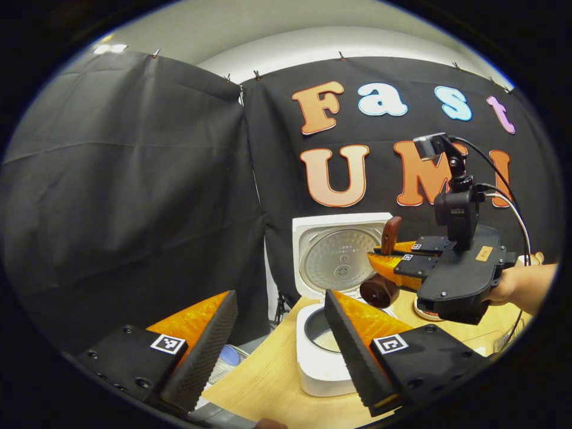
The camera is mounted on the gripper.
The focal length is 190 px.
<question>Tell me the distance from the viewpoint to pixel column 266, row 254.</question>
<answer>118.7 centimeters</answer>
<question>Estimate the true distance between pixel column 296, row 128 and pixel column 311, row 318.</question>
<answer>98.5 centimeters</answer>
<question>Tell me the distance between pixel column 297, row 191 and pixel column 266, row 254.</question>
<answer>49.7 centimeters</answer>
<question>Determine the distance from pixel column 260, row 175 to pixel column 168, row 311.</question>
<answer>93.2 centimeters</answer>
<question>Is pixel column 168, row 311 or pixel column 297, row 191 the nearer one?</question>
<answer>pixel column 168, row 311</answer>
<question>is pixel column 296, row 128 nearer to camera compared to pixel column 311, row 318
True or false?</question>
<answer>false</answer>
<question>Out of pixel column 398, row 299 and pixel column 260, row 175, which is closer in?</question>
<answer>pixel column 398, row 299</answer>
